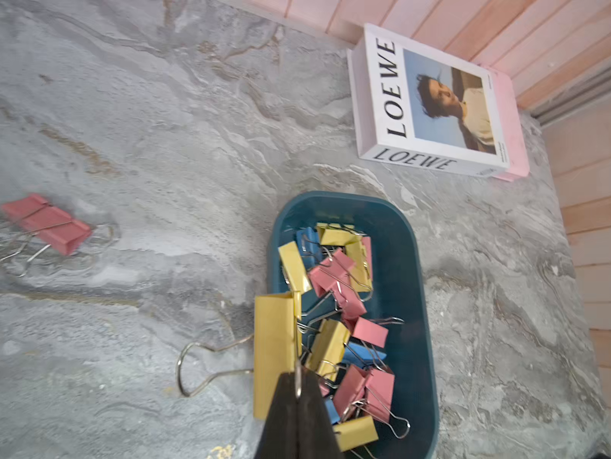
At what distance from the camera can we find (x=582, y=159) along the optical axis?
56.7cm

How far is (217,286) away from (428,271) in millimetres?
285

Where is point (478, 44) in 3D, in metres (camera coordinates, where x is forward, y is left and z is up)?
(0.455, -0.294, 0.294)

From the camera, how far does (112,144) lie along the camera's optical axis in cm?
24.1

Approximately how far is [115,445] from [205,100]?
313mm

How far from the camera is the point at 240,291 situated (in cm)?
26.0

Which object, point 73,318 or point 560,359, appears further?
point 560,359

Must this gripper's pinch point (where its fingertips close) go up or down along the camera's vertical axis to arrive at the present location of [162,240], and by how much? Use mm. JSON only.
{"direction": "up", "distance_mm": 42}

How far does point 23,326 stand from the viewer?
189mm

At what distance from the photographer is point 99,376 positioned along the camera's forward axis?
201 millimetres

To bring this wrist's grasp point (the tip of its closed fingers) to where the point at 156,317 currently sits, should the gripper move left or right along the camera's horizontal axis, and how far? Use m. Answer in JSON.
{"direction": "left", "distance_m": 0.132}

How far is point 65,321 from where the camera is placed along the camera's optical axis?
200 mm

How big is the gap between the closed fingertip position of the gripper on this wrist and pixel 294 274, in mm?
131

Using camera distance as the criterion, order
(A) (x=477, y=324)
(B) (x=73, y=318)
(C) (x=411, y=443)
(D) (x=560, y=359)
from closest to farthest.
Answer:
(B) (x=73, y=318) → (C) (x=411, y=443) → (A) (x=477, y=324) → (D) (x=560, y=359)

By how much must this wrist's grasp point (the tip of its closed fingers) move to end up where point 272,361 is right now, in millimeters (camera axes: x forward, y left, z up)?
(19, 12, -3)

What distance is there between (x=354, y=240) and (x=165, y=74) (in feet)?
0.88

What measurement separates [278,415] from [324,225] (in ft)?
0.77

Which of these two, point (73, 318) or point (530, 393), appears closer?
point (73, 318)

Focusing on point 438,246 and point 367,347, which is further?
point 438,246

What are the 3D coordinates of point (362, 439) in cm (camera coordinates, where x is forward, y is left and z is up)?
(25.1, -5.6, -19.3)

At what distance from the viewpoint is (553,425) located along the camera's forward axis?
0.41 metres

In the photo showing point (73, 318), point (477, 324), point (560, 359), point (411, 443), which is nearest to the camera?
point (73, 318)

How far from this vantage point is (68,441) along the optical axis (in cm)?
18.5

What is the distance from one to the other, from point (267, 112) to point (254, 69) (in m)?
0.06

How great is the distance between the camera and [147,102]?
263mm

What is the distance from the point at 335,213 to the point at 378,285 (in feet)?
0.34

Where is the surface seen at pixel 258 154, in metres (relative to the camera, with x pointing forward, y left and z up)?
(0.300, 0.056, 0.082)
